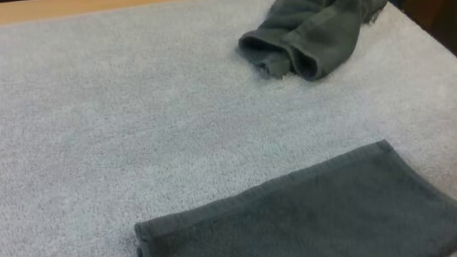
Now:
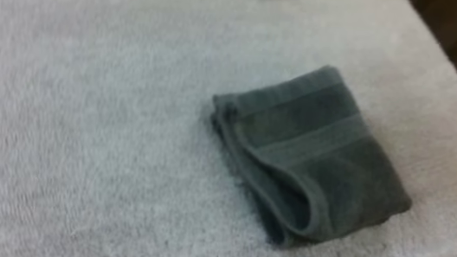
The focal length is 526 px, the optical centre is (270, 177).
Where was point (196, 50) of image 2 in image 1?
[255, 148]
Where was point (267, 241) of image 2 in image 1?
out of view
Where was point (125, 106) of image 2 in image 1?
hidden
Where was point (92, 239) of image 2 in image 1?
out of view
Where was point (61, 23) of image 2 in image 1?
[141, 154]
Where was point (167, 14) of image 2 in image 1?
[226, 123]
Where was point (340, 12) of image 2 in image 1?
[383, 80]
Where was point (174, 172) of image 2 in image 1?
hidden
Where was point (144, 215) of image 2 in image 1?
out of view
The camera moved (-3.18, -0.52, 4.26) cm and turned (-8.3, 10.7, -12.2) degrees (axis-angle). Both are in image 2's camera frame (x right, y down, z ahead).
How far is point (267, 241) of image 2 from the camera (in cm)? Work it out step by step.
Same point in image 1: out of view, so can't triangulate
Depth by eye ≈ 41.0 cm
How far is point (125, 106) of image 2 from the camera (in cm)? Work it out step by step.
Same point in image 1: hidden, so can't triangulate
Depth by eye ≈ 40.7 cm
